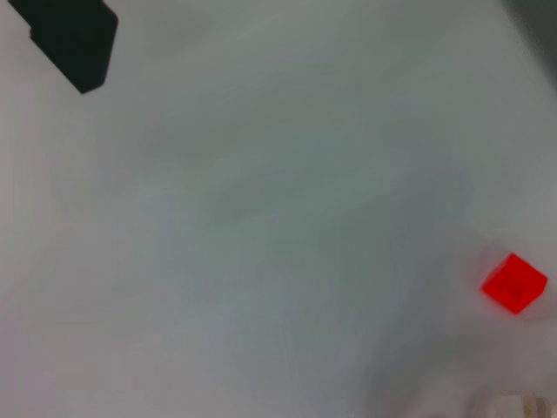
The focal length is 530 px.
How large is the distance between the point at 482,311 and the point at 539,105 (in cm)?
8.9

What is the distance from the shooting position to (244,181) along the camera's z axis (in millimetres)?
225

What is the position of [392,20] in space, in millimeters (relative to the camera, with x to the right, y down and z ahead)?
(48, -85, 237)

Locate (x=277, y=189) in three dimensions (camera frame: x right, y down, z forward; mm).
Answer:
(-3, -9, 223)

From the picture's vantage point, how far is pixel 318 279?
0.21 meters

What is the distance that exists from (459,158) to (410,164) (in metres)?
0.02

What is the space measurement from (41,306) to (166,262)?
0.178 feet

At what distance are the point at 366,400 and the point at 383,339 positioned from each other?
0.02 metres

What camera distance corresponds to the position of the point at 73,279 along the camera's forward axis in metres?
0.22

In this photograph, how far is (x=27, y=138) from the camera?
0.24 m

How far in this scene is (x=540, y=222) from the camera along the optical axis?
0.21 m

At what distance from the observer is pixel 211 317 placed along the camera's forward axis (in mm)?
212

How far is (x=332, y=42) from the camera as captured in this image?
0.778 ft

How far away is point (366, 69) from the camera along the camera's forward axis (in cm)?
23.3

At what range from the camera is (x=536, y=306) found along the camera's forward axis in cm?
20.3

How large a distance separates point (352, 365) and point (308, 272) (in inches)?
1.55

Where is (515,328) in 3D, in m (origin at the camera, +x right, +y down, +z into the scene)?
(0.088, 0.044, 0.201)

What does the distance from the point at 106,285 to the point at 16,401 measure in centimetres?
5.6
